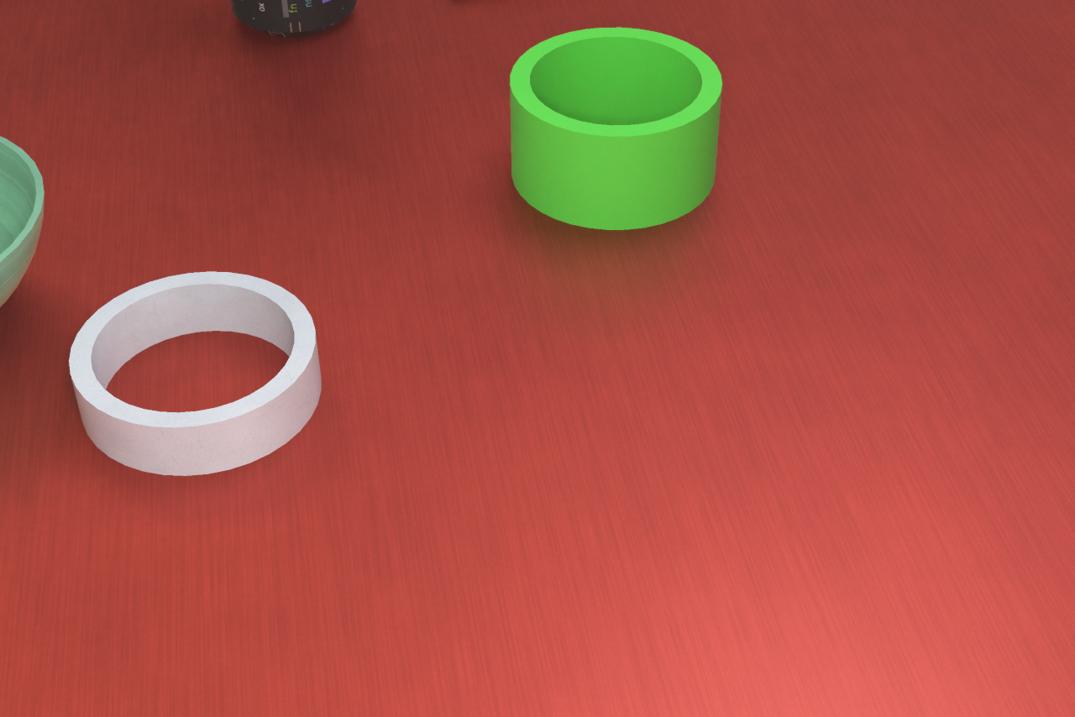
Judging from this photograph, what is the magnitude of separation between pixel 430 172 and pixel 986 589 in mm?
325

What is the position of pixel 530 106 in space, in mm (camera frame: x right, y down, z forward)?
(-3, -108, 698)

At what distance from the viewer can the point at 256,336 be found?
0.66 m

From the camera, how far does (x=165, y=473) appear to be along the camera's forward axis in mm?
594

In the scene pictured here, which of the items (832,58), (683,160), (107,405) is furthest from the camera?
(832,58)

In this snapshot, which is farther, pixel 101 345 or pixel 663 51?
pixel 663 51

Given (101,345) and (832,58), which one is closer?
(101,345)

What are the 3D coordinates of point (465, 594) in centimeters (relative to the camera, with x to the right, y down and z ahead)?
(-2.4, 8.0, 55.0)

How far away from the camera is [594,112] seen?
0.77 meters

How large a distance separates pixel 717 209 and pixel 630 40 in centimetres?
9.1

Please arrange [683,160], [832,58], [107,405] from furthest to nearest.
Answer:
[832,58] → [683,160] → [107,405]

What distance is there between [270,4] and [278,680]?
41.8 centimetres

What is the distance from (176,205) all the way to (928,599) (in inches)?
14.77

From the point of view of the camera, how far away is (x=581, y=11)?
0.86 m

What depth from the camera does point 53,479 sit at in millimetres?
593

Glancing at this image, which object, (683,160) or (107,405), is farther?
(683,160)

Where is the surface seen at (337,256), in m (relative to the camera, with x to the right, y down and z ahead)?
(-0.086, -0.044, 0.697)

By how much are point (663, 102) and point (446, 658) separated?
0.33 meters

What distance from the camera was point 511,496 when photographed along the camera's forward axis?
0.58m

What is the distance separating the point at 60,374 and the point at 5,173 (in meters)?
0.10

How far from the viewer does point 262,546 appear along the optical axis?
0.57m

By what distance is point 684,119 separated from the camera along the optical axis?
68.9cm

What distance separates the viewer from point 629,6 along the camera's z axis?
86.6 centimetres
